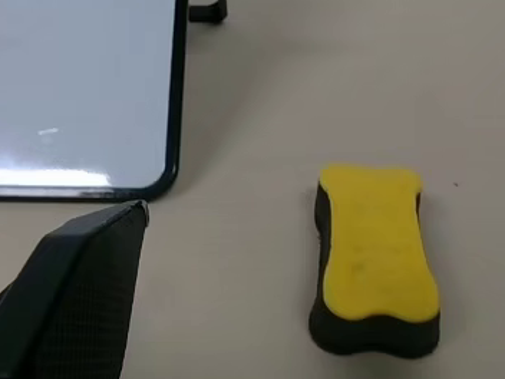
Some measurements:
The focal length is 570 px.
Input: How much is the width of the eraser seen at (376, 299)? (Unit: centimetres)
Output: The eraser seen at (376, 299): about 3.4 centimetres.
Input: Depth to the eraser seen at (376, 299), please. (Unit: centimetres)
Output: It's roughly 16.9 centimetres from the lens.
